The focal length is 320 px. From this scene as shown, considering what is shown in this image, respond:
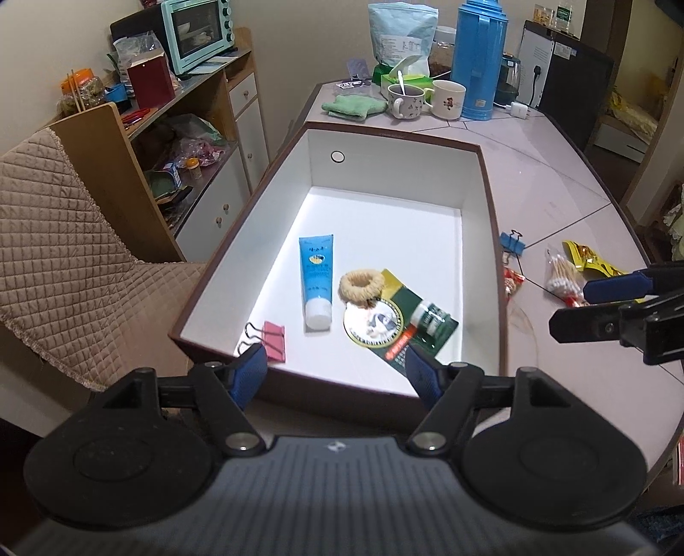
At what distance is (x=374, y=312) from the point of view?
1.167ft

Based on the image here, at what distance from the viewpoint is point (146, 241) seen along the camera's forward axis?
2.868 ft

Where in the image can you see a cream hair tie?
(362, 284)

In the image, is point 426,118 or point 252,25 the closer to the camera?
point 426,118

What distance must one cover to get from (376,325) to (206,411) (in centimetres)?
28.7

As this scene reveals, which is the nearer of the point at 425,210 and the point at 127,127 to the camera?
the point at 425,210

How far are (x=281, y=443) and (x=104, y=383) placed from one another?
0.840m

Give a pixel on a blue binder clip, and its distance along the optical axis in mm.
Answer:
(511, 242), 407 mm

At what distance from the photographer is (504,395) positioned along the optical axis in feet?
0.275

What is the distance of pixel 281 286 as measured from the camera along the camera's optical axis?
0.383 m

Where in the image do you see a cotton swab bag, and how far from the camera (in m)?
(561, 273), 0.359 m

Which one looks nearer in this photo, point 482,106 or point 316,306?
point 316,306

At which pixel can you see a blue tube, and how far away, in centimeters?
(316, 278), 36.4 centimeters

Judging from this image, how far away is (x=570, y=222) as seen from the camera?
463 millimetres

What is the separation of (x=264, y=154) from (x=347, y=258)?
135.7 cm

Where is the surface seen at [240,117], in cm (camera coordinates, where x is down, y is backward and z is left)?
(-66.2, -120.9, 41.2)

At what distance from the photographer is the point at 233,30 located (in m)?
1.064

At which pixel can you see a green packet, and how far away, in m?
(397, 321), 0.347 m

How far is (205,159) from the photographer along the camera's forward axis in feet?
3.503

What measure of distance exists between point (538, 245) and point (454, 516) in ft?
1.629

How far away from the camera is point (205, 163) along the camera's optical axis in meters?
1.068

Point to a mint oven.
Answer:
(197, 30)

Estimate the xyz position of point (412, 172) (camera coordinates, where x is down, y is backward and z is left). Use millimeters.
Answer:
(-145, -438, -110)
